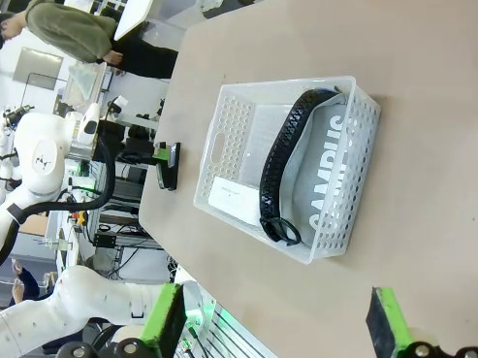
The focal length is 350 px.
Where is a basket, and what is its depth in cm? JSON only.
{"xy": [251, 110], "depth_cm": 61.3}
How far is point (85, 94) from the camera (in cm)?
200.3
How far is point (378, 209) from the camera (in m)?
0.397
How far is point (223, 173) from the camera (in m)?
0.609
